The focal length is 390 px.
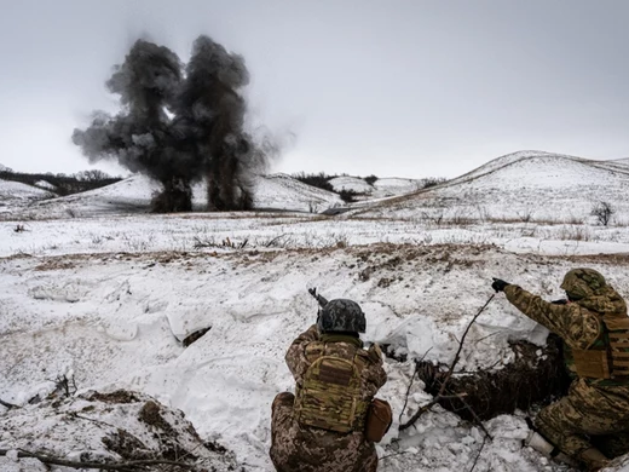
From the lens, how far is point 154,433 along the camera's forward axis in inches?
126

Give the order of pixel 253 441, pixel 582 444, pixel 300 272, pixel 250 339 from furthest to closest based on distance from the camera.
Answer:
pixel 300 272
pixel 250 339
pixel 253 441
pixel 582 444

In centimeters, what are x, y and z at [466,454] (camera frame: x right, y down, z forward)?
(140, 201, 355)

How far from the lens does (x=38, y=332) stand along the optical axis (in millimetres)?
6095

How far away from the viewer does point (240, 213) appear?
2826cm

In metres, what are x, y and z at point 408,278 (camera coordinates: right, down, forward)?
(1.31, 0.60, 5.43)

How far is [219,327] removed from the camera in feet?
18.2

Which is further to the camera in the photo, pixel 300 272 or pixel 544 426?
pixel 300 272

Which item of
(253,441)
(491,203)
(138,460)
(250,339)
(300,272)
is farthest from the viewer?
(491,203)

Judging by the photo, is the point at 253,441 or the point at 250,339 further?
the point at 250,339

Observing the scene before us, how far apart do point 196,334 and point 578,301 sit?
15.4 ft

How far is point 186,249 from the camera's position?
1078cm

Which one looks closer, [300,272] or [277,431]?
[277,431]

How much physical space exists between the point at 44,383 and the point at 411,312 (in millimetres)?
4954

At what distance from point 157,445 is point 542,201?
32653 millimetres

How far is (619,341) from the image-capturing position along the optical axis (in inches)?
124

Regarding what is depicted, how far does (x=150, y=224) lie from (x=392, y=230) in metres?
12.7

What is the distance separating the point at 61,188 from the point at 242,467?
240 feet

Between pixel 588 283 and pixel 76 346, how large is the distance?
6.56 m

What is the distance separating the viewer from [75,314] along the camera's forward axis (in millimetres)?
6417

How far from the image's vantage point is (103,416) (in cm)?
311

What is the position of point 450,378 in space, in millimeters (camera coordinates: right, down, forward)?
(1397, 1458, 3962)

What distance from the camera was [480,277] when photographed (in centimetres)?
517
